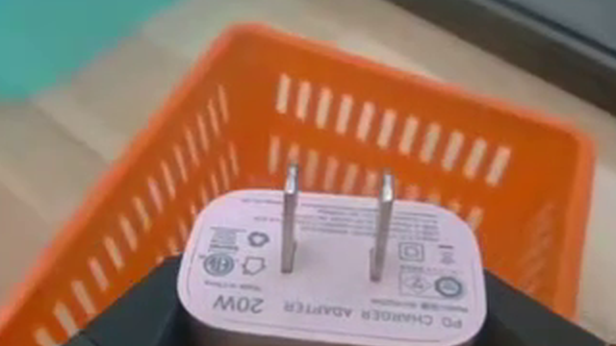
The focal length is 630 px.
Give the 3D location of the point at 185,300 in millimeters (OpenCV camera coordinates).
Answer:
(-16, 17, 82)

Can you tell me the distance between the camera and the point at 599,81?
27.7 cm

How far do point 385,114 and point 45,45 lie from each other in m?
0.138

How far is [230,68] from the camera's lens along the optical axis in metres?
0.194

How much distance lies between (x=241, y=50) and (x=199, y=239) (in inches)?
4.76

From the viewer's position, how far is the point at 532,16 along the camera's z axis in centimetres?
29.2

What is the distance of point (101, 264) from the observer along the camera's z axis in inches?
5.91

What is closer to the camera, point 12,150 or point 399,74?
point 399,74

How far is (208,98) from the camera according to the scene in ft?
0.617

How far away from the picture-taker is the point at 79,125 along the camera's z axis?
24.1 centimetres

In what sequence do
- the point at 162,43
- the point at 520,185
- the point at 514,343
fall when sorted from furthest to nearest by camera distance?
the point at 162,43
the point at 520,185
the point at 514,343

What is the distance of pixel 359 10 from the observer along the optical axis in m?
0.309

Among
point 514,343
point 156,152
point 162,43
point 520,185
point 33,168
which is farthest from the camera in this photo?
point 162,43

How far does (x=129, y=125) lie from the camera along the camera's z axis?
24.4 cm

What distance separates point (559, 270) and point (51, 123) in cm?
18.9

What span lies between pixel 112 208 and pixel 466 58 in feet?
0.640

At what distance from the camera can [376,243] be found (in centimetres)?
8.2

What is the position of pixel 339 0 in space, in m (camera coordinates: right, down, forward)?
(0.015, -0.085, 0.312)

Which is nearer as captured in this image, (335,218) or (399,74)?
(335,218)

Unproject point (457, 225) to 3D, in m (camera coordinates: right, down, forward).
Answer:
(0.021, 0.008, 0.090)

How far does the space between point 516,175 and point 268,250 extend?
129 mm

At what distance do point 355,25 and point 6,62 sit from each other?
15.5 cm

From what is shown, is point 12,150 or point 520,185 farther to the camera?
point 12,150
